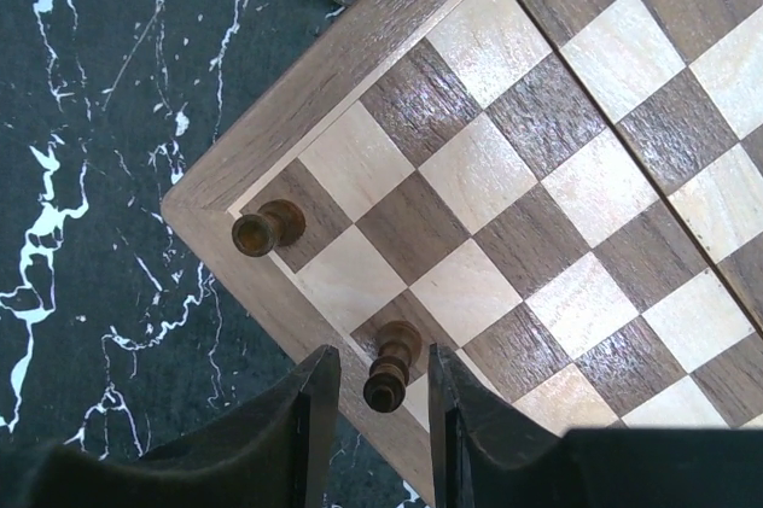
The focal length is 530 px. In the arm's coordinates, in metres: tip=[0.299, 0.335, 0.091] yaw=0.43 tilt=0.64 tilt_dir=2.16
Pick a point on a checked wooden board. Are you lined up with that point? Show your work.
Checked wooden board: pixel (600, 181)
Where the gripper would land if it went straight down: (400, 310)
Offset right in the picture: about 0.069 m
Offset up in the picture: about 0.048 m
Picture right, in the arm's axes = (cos(yaw), sin(yaw)) = (cos(0.43), sin(0.43)) = (0.909, 0.417)
Picture up, in the arm's axes = (-sin(yaw), cos(yaw)) = (-0.417, 0.909)
Move = offset right * picture right + offset up * picture up = 0.069 * (0.909, 0.417) + 0.048 * (-0.417, 0.909) = (0.043, 0.072) m
New position = tip + move = (0.299, 0.335) + (0.043, 0.072) = (0.342, 0.407) m
Distance to move = sqrt(0.043^2 + 0.072^2) = 0.084 m
Lined up (within 0.02 m)? 0.084 >= 0.02, so no
